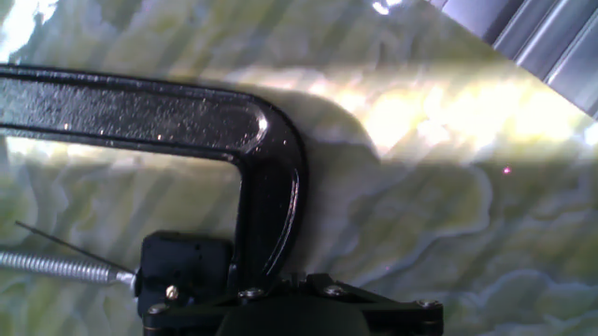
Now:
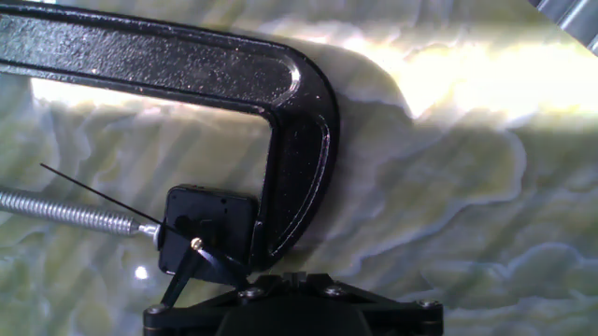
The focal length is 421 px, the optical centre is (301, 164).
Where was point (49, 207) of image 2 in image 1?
[27, 260]
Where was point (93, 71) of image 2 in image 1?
[65, 127]
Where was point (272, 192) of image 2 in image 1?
[245, 235]
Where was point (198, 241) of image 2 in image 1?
[173, 290]
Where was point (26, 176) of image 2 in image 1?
[4, 231]
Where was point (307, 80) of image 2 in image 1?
[274, 127]
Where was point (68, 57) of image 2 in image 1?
[40, 114]
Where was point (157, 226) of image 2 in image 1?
[133, 275]
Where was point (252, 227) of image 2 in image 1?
[227, 271]
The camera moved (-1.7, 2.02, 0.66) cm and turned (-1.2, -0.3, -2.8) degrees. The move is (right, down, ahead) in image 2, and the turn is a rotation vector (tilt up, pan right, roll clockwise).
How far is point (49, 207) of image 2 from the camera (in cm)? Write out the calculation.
Match in image 1: (27, 260)
Lens distortion: small
Corrected for the turn = (27, 260) rotated by (1.2, 0.3, 2.8) degrees = (27, 237)
Parallax in y = 237 - 207 = 30 px
Pixels from centre = 237 - 164 = 73 px
Depth = (focal length * move down - pixels from centre * move ahead) / parallax = (421 * 2.02 - 73 * 0.66) / 30 = (850.42 - 48.18) / 30 = 802.24 / 30 = 26.7 cm
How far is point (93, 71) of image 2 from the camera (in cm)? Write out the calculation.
Match in image 1: (65, 127)
Lens distortion: small
Corrected for the turn = (65, 127) rotated by (1.2, 0.3, 2.8) degrees = (70, 107)
Parallax in y = 107 - 71 = 36 px
Pixels from centre = 107 - 164 = -57 px
Depth = (focal length * move down - pixels from centre * move ahead) / parallax = (421 * 2.02 - (-57) * 0.66) / 36 = (850.42 - (-37.62)) / 36 = 888.04 / 36 = 24.7 cm
